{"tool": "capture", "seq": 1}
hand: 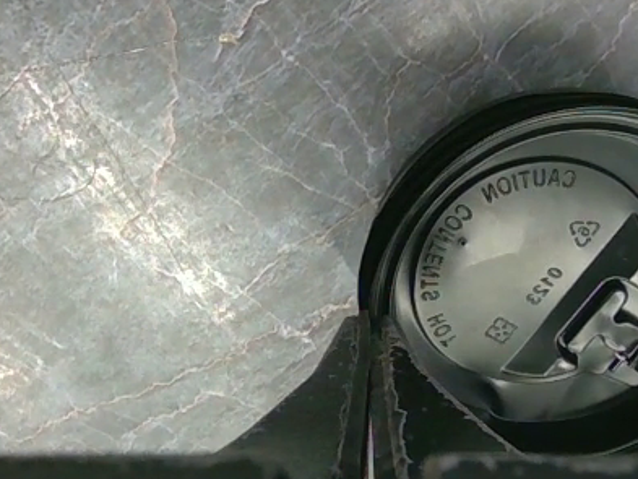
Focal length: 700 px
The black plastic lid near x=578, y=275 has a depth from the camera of 157 mm.
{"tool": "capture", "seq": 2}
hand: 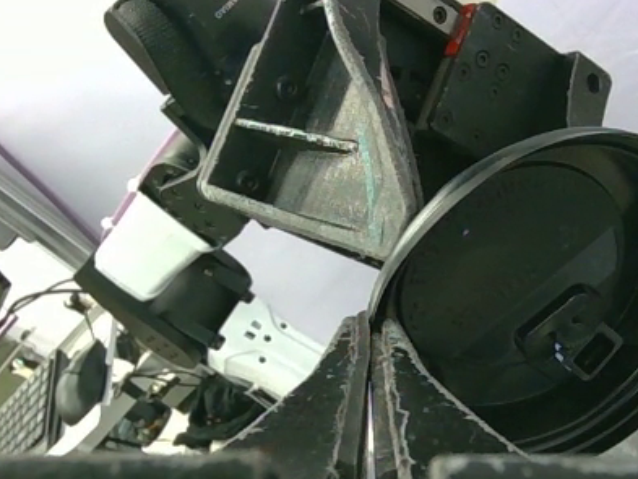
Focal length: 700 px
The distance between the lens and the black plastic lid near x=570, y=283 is 174 mm.
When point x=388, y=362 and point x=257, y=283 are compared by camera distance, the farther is point x=257, y=283.
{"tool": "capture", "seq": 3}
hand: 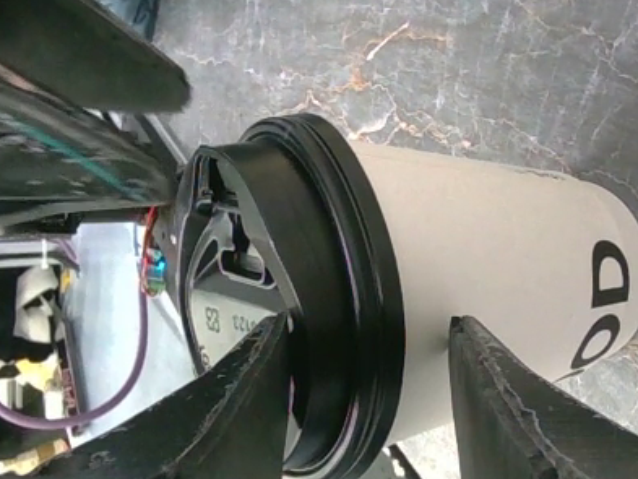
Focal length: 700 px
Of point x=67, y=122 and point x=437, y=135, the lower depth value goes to point x=67, y=122.
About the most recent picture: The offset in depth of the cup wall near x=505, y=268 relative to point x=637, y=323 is -40 mm.
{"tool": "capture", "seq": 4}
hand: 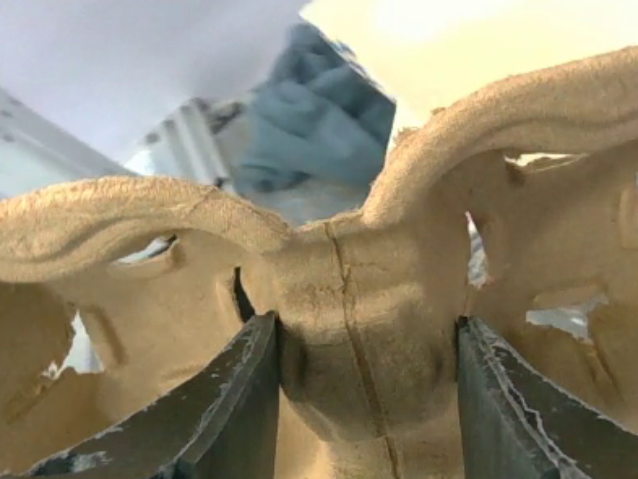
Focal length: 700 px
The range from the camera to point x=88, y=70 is 856 mm.
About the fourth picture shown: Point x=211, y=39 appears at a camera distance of 883 mm.
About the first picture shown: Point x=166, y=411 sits 214 mm from the camera.
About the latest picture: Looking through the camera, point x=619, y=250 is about 159 mm away.
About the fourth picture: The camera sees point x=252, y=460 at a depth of 98 mm.
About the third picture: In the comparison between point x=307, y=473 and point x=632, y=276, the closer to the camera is point x=307, y=473.
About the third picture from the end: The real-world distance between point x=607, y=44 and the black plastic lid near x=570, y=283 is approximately 659 mm.
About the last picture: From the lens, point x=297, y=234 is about 132 mm away.
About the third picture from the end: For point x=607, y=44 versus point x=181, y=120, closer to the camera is point x=181, y=120.
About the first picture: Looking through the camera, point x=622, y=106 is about 142 mm away.
